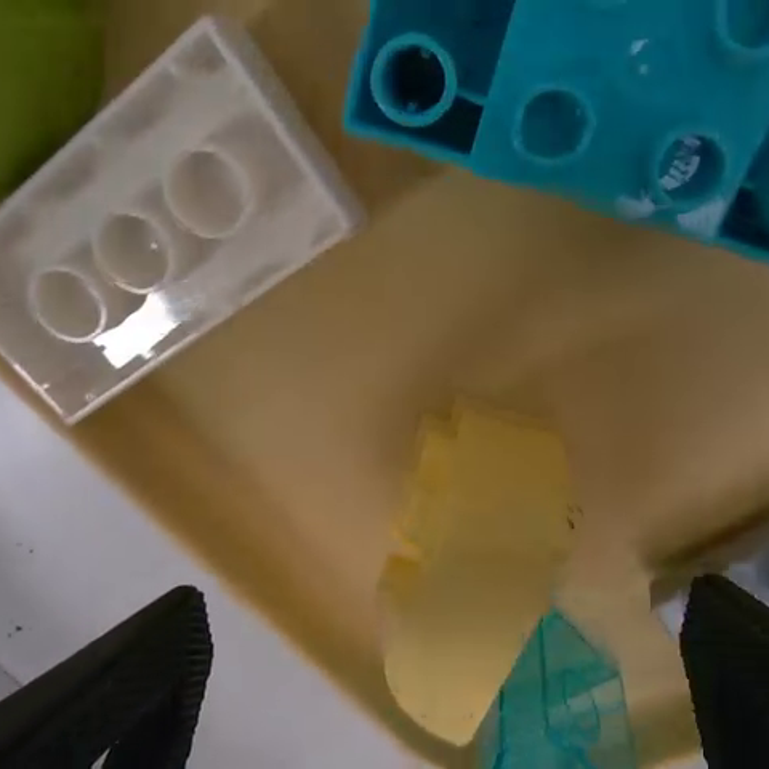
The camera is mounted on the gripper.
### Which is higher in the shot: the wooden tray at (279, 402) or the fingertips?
In the shot, the wooden tray at (279, 402) appears higher than the fingertips.

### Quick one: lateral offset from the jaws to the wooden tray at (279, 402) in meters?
My estimate is 0.031 metres to the left.

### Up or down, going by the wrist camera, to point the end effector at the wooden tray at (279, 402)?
I'd say up.

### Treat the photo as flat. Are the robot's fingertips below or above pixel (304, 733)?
In the photo, the robot's fingertips are above pixel (304, 733).

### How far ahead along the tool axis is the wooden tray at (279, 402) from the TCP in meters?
Approx. 0.039 metres.

